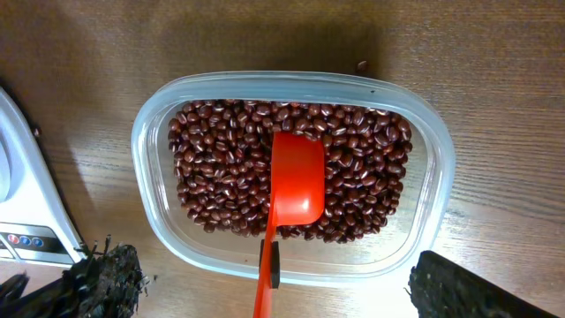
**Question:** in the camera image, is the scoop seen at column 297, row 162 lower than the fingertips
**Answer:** Nope.

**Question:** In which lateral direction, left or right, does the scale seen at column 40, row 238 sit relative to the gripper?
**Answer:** Left.

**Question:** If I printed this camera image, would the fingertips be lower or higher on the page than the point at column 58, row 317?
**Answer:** Higher.

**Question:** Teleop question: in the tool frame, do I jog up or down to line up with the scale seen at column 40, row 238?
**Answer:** Down.

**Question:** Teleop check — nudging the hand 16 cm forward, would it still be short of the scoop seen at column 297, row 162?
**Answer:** Nope.

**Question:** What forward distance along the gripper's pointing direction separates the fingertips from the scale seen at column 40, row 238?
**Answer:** ~14.5 cm.

